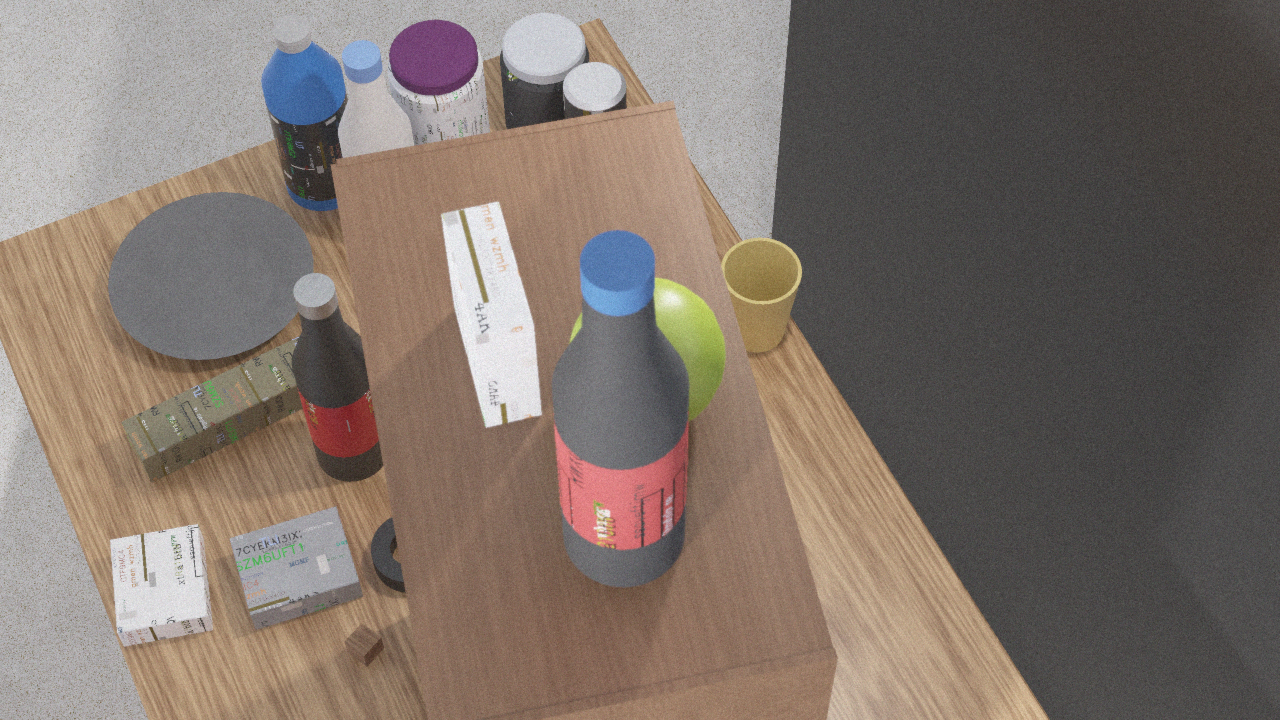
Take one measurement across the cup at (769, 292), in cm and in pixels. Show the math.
Actual size ≈ 8.5 cm
Edge pixels: (753, 238), (782, 336)
Size in the image = √((782 − 753)² + (336 − 238)²) = 102 px
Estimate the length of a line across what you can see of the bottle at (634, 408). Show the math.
Actual size ≈ 5.8 cm
Edge pixels: (553, 408), (688, 408)
Size in the image = 688 − 553 = 135 px
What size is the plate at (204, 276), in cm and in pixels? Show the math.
Actual size ≈ 17.4 cm
Edge pixels: (109, 296), (312, 255)
Size in the image = √((312 − 109)² + (296 − 255)²) = 207 px
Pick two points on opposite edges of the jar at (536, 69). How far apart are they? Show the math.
Actual size ≈ 6.9 cm
Edge pixels: (501, 73), (578, 65)
Size in the image = √((578 − 501)² + (73 − 65)²) = 77 px
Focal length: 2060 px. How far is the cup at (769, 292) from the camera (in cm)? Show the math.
Distance from the camera = focal length × actual size ÷ size in the image = 2060 × 8.5 ÷ 102 = 171.7 cm
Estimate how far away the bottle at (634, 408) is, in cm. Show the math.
Distance from the camera = focal length × actual size ÷ size in the image = 2060 × 5.8 ÷ 135 = 88.5 cm
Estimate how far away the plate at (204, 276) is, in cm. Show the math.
Distance from the camera = focal length × actual size ÷ size in the image = 2060 × 17.4 ÷ 207 = 173.2 cm
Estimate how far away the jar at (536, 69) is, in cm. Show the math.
Distance from the camera = focal length × actual size ÷ size in the image = 2060 × 6.9 ÷ 77 = 184.6 cm
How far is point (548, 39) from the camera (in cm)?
177.7
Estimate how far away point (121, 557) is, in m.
1.607
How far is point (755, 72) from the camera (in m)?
2.823
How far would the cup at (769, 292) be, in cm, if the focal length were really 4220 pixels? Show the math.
Distance from the camera = focal length × actual size ÷ size in the image = 4220 × 8.5 ÷ 102 = 351.7 cm
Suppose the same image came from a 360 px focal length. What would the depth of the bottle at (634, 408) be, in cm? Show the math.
Distance from the camera = focal length × actual size ÷ size in the image = 360 × 5.8 ÷ 135 = 15.5 cm
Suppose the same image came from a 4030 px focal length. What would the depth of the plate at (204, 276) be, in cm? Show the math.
Distance from the camera = focal length × actual size ÷ size in the image = 4030 × 17.4 ÷ 207 = 338.8 cm
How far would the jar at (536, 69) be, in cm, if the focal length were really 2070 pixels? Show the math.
Distance from the camera = focal length × actual size ÷ size in the image = 2070 × 6.9 ÷ 77 = 185.5 cm
